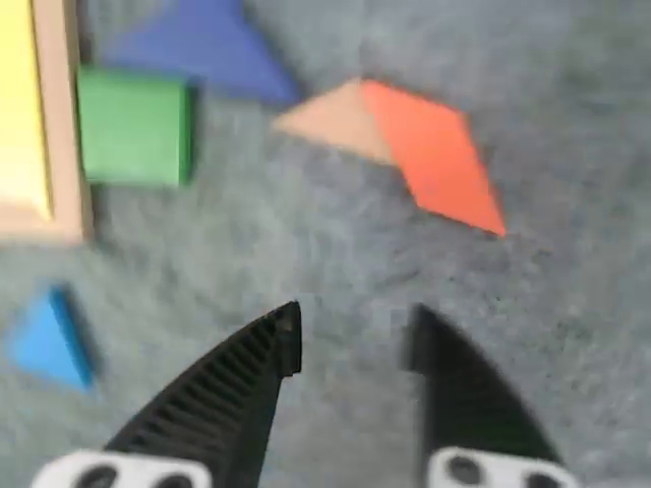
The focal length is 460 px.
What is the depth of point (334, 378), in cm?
19.5
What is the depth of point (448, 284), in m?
0.186
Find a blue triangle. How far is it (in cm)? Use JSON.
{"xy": [50, 339], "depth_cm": 17.9}
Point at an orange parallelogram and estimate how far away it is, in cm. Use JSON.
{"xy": [436, 155], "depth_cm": 16.4}
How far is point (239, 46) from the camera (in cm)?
15.1
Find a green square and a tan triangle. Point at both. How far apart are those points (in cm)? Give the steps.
Green square: pixel (133, 126), depth ≈ 15.7 cm
Tan triangle: pixel (335, 121), depth ≈ 16.0 cm
Offset in the image plane ≈ 6.8 cm
Depth offset = 16.0 - 15.7 = 0.3 cm
Distance = √(offset in the image plane² + depth offset²) = √(6.8² + 0.3²) = 6.8 cm
